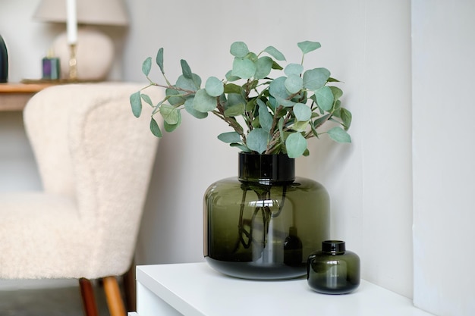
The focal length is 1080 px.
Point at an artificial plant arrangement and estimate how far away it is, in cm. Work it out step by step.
Position in the image: (254, 101)
Edge pixels: (133, 94), (350, 112)
Span in pixels = √((350 − 133)² + (112 − 94)²) = 218 px
Actual span ≈ 39.5 cm
Depth = focal length × actual span / span in pixels = 1080 × 39.5 / 218 = 195.7 cm
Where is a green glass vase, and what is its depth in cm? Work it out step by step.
Position in the image: (265, 219)
Edge pixels: (210, 264), (315, 181)
Span in pixels = √((315 − 210)² + (264 − 181)²) = 134 px
Actual span ≈ 24.3 cm
Depth = focal length × actual span / span in pixels = 1080 × 24.3 / 134 = 195.9 cm
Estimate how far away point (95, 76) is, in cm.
370.1
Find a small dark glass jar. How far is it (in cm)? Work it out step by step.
Position in the image: (333, 269)
Edge pixels: (309, 254), (359, 284)
Span in pixels = √((359 − 309)² + (284 − 254)²) = 58 px
Actual span ≈ 9.9 cm
Depth = focal length × actual span / span in pixels = 1080 × 9.9 / 58 = 184.3 cm
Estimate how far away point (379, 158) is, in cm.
198.5
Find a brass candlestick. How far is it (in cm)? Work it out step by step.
Position in the image: (73, 63)
Edge pixels: (72, 44), (73, 80)
Span in pixels = √((73 − 72)² + (80 − 44)²) = 36 px
Actual span ≈ 12.1 cm
Depth = focal length × actual span / span in pixels = 1080 × 12.1 / 36 = 363.0 cm
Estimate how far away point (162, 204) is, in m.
3.263
